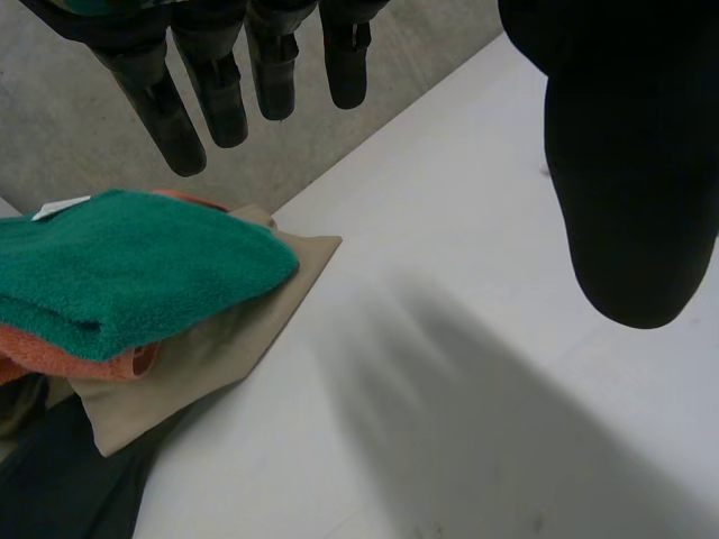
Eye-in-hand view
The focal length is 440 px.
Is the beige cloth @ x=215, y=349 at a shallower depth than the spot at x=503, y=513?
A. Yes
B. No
B. No
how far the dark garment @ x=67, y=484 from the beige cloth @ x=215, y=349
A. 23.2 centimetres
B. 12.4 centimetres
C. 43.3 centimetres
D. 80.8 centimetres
B. 12.4 centimetres
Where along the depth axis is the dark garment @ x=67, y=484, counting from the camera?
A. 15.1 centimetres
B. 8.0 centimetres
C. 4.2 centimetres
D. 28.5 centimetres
D. 28.5 centimetres
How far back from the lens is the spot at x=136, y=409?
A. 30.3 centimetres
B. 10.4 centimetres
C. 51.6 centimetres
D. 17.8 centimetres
A. 30.3 centimetres
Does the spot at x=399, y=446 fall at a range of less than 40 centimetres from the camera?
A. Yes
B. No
A. Yes
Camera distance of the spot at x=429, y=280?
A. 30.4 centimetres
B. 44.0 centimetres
A. 30.4 centimetres
